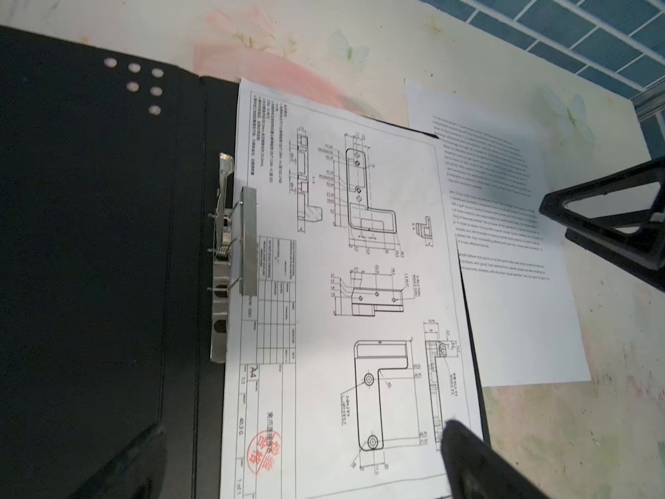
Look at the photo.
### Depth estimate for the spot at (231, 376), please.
It's roughly 16.6 cm from the lens.

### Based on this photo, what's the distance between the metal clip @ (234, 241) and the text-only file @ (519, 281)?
They're about 30.3 cm apart.

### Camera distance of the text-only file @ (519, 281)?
Looks like 32.3 cm.

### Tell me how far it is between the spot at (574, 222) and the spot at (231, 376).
About 24.7 cm.

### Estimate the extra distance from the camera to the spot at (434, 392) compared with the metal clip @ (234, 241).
The spot at (434, 392) is farther by 4.4 cm.

